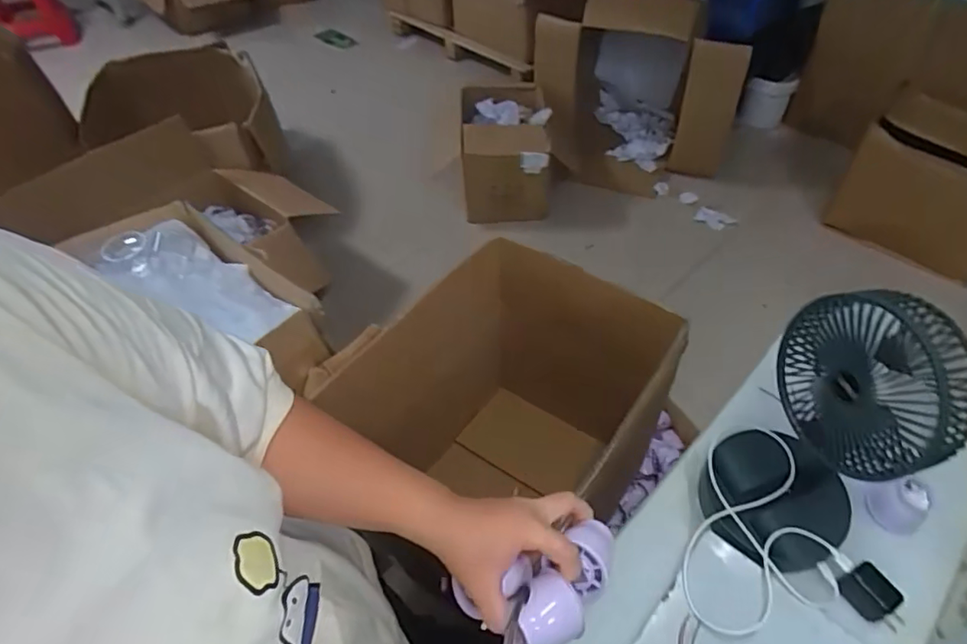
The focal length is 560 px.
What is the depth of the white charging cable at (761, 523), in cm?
61.6
